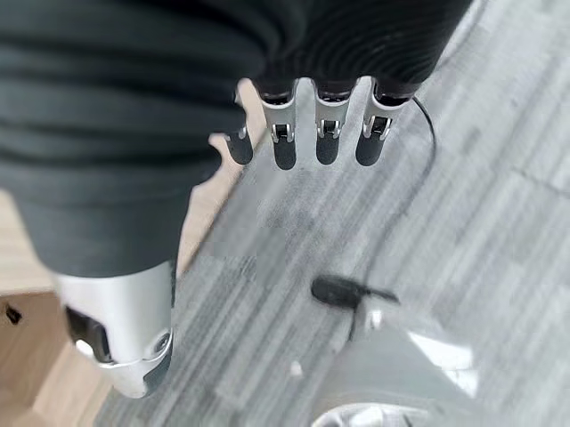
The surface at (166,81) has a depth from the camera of 5cm.
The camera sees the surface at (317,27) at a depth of 7cm.
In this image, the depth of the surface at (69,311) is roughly 7cm.
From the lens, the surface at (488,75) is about 60cm away.
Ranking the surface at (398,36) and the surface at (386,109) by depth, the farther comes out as the surface at (386,109).
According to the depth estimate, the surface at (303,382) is 59cm from the camera.
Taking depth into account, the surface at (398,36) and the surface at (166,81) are 6cm apart.
